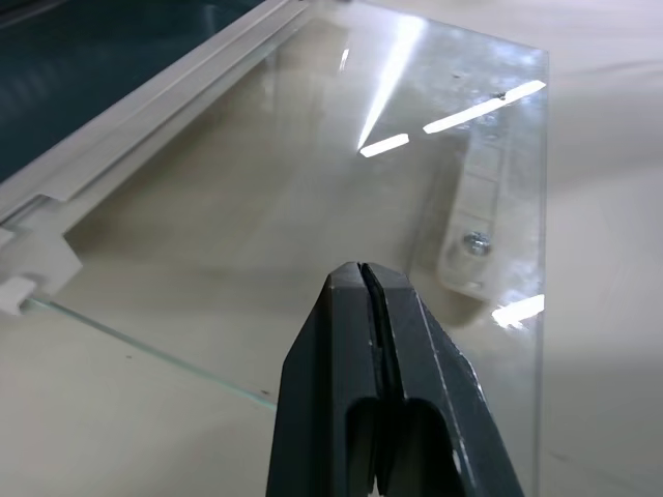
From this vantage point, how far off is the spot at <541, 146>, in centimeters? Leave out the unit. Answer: 22.9
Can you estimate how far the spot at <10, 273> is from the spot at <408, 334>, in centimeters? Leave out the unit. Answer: 10.9
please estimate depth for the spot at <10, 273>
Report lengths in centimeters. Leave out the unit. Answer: 11.0
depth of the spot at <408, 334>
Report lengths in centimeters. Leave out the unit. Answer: 6.6
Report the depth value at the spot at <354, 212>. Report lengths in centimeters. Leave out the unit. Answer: 17.8
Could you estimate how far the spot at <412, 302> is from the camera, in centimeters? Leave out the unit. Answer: 7.4
